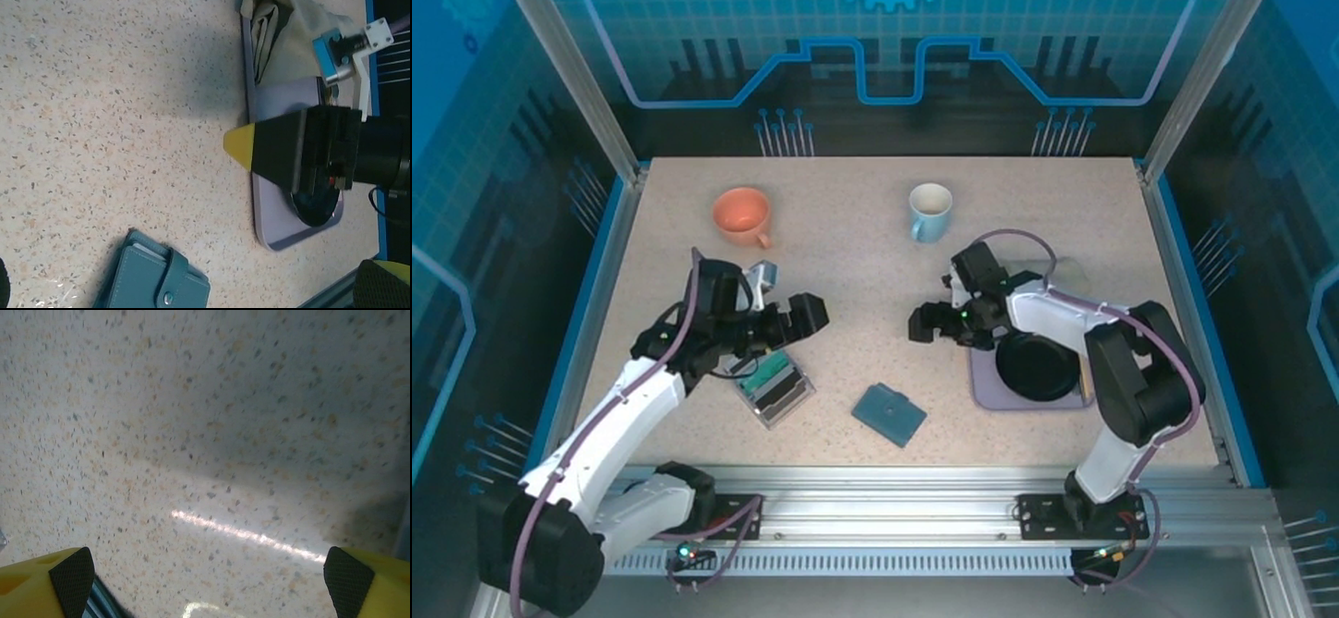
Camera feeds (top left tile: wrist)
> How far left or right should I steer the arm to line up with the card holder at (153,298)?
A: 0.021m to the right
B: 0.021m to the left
B
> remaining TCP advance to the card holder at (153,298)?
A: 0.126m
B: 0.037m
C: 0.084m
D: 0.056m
A
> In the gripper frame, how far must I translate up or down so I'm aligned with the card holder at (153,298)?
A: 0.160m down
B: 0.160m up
A
